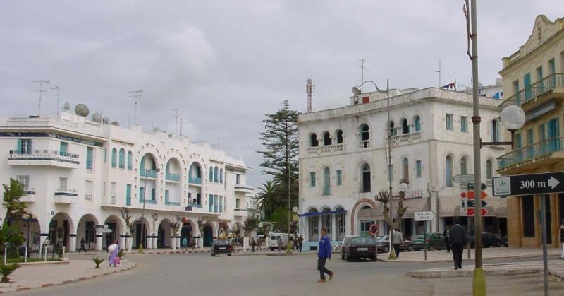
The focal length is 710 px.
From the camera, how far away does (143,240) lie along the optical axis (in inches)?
3100

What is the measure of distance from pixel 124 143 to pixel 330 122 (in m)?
22.2

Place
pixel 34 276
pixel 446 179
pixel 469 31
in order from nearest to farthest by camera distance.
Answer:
pixel 469 31
pixel 34 276
pixel 446 179

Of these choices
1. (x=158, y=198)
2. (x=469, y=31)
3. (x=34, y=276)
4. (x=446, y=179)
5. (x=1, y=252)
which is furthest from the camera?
(x=158, y=198)

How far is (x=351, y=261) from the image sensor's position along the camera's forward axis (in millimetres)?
37156

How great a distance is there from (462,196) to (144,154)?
184 ft

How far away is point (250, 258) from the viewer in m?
48.0

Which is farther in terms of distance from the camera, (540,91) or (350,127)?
(350,127)

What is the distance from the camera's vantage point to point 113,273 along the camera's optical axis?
1198 inches

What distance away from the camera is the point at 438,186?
182 feet

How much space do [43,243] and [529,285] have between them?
48954 millimetres

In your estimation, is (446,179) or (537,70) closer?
(537,70)

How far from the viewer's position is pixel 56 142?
64.6 metres

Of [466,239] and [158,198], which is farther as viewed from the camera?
[158,198]

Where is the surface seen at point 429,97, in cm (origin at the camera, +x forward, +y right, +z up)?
(5612, 1169, 402)

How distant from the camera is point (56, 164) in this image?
63750mm

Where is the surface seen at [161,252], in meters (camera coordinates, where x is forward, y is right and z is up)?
(66.38, -11.32, -9.76)

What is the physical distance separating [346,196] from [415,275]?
3936cm

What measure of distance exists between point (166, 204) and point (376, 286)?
6144 cm

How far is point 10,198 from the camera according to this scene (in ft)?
133

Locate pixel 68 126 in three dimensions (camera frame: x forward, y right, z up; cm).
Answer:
(6650, -2000, 205)

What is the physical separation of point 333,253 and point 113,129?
1196 inches

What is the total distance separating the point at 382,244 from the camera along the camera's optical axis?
47.1 m
